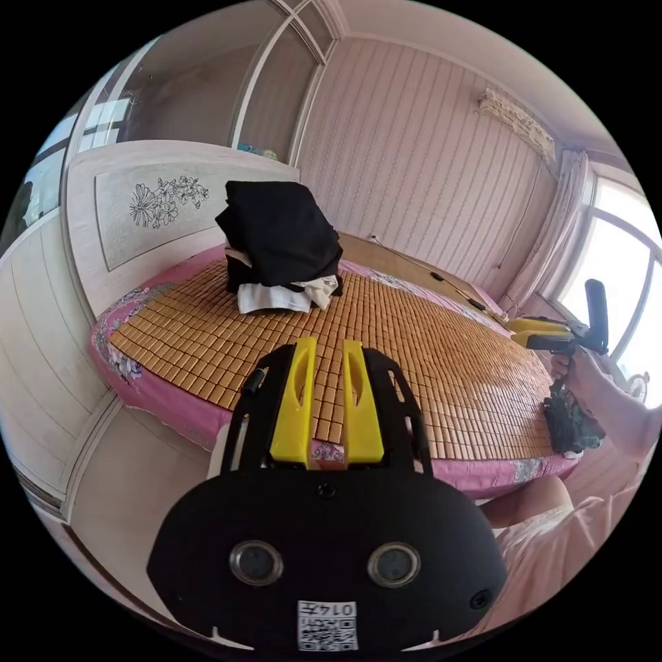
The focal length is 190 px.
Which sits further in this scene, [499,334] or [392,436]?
[499,334]

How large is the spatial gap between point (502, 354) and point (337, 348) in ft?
3.13

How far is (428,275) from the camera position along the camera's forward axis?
4.833 feet

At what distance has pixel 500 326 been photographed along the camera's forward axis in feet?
3.79

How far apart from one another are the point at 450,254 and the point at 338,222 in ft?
4.21

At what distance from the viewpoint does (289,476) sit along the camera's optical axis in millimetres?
49

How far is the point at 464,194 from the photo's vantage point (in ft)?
4.46

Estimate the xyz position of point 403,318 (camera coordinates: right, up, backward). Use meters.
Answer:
(0.294, 0.077, -0.771)

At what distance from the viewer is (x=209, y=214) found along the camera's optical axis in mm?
748

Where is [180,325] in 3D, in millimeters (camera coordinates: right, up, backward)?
(-419, 32, -434)

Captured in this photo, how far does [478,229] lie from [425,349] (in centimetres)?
195.1

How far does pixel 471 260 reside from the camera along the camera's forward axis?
1.78m

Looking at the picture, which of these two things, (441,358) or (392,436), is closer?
(392,436)

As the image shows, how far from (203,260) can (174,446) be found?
0.84m

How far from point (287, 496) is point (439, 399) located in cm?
54.6

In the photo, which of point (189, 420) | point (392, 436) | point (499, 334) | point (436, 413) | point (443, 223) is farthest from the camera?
point (443, 223)

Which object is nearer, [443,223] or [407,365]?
[407,365]

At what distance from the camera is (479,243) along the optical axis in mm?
1627

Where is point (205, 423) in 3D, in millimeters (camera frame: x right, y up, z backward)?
(-256, -172, -316)

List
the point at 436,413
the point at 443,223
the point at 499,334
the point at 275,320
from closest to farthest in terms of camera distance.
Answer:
the point at 436,413 → the point at 275,320 → the point at 499,334 → the point at 443,223

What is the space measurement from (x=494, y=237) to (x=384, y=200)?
131.2 cm

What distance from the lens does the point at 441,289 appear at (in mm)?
1276

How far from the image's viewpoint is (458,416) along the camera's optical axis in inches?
17.36
